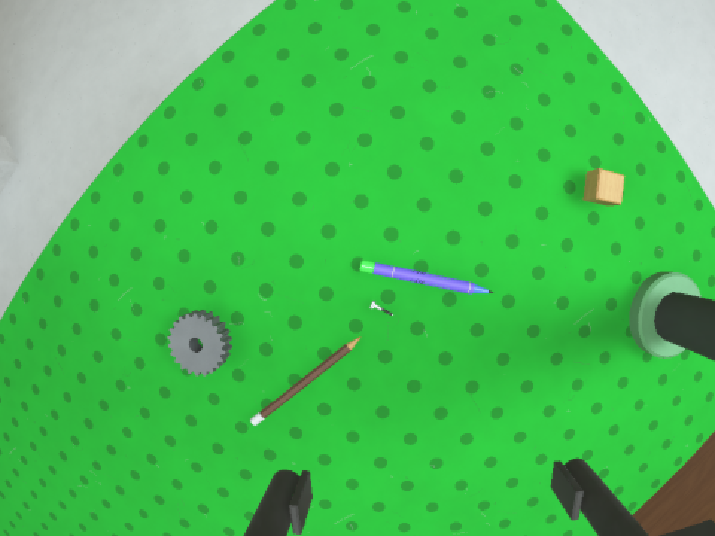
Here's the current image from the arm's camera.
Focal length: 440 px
Please determine whether the gear near (192, 349) is closer to the camera than the spot at (709, 21).
yes
The cube near (604, 188) — depth? Use a full sentence.
By my estimate, the cube near (604, 188) is 341 millimetres from the camera.
Distance of the spot at (705, 14) from the lens? Use a full sentence.
By my estimate, the spot at (705, 14) is 1068 millimetres from the camera.
